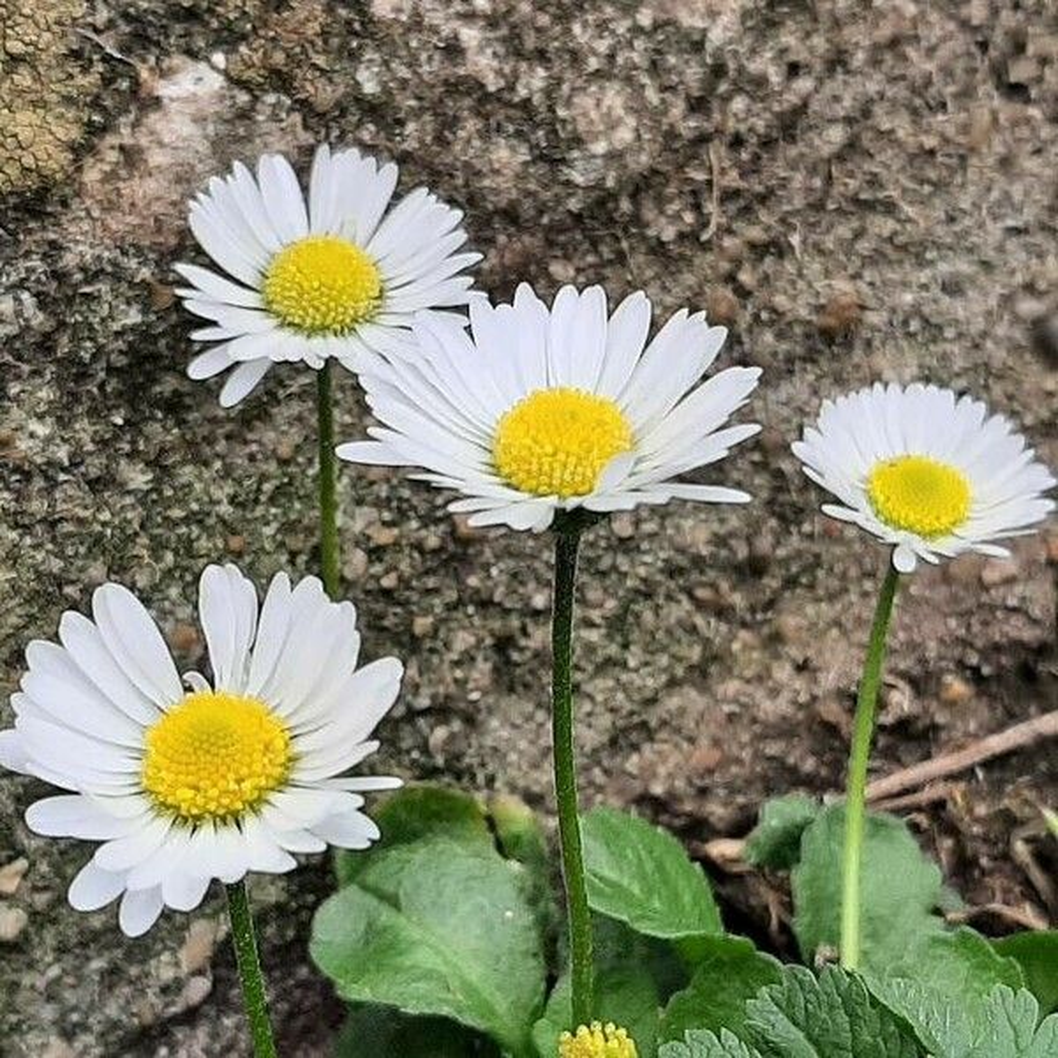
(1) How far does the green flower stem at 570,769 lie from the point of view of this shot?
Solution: 0.143m
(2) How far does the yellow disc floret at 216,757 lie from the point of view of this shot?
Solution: 0.142m
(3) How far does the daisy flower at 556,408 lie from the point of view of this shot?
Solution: 0.148m
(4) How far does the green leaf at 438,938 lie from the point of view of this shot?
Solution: 0.167m
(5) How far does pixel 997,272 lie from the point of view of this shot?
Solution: 0.195m
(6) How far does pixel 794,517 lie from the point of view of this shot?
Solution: 0.190m
